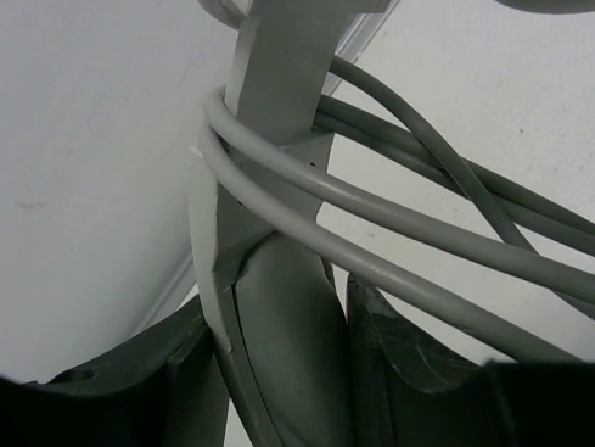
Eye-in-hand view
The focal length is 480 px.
Let me know the depth of the surface at (x=254, y=197). Answer in a sentence. Answer: From the viewpoint of this photo, the surface at (x=254, y=197) is 9.1 centimeters away.
Could you estimate how far the surface at (x=465, y=137) is from the camera? Answer in a sentence. Answer: From the lens, the surface at (x=465, y=137) is about 46.1 centimeters away.
Compare the surface at (x=319, y=384) with the surface at (x=95, y=72): which one is closer to the camera? Answer in a sentence. Answer: When the surface at (x=319, y=384) and the surface at (x=95, y=72) are compared by distance to the camera, the closer is the surface at (x=319, y=384).
